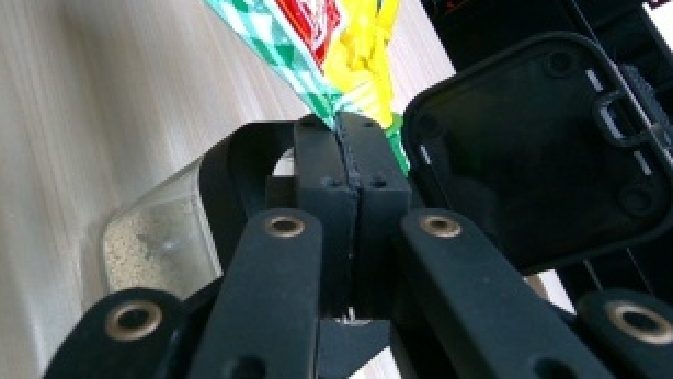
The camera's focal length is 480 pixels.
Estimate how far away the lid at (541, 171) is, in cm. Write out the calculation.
Physical size ≈ 7.2 cm
Edges: (487, 62), (584, 256)
Apparent size = sqrt((584 - 487)^2 + (256 - 62)^2) = 217 px
Distance = focal length * physical size / apparent size = 480 * 7.2 / 217 = 15.9 cm
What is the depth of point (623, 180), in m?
0.150
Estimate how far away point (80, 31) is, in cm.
21.6
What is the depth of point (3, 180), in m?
0.164
